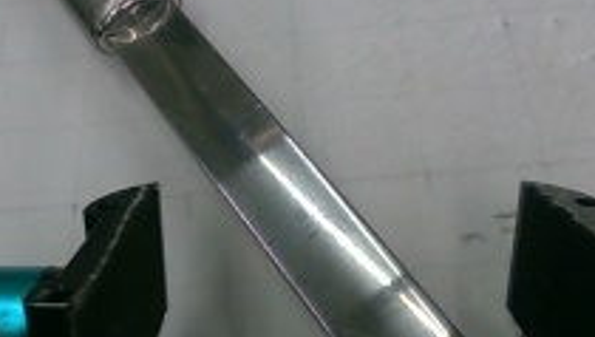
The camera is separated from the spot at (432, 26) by 0.139 meters.
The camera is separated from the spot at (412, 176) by 0.121 meters.
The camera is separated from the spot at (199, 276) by 0.116 meters.
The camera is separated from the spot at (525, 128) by 0.125 meters.
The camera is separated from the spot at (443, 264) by 0.112 meters.
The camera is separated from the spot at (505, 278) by 0.109 meters.
